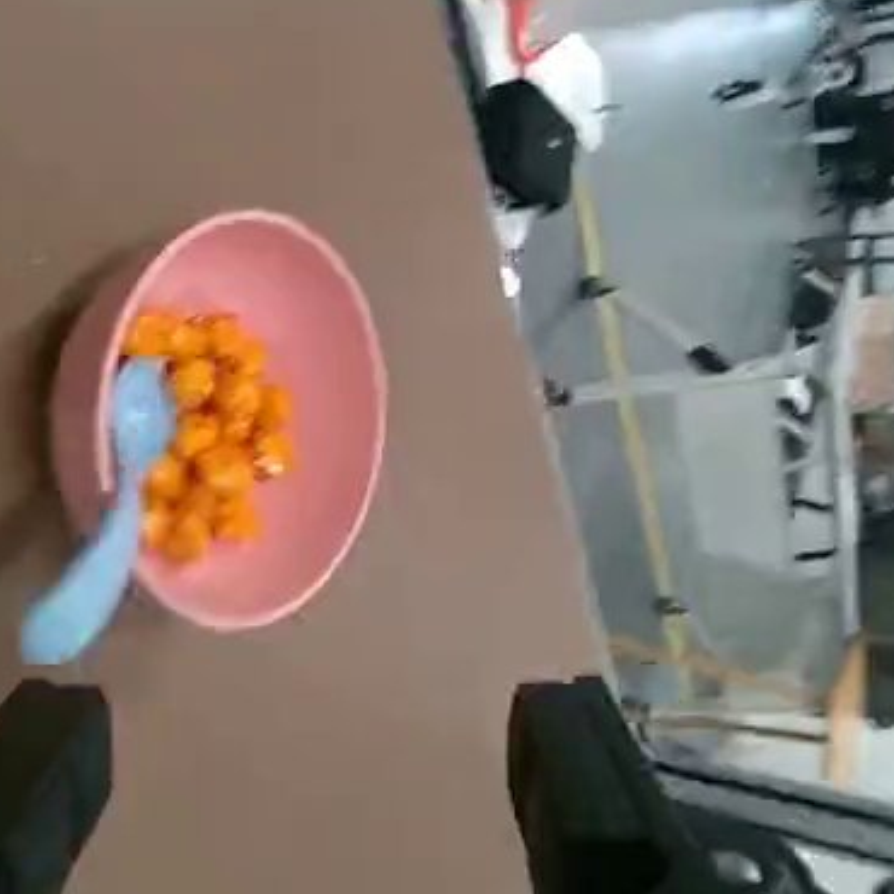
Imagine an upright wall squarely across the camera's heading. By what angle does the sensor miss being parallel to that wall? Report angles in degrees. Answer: 29
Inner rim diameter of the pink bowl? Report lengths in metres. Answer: 0.13
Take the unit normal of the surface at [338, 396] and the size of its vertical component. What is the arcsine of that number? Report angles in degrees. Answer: 20
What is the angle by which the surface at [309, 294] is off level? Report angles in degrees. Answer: 74
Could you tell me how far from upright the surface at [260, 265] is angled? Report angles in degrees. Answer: 20
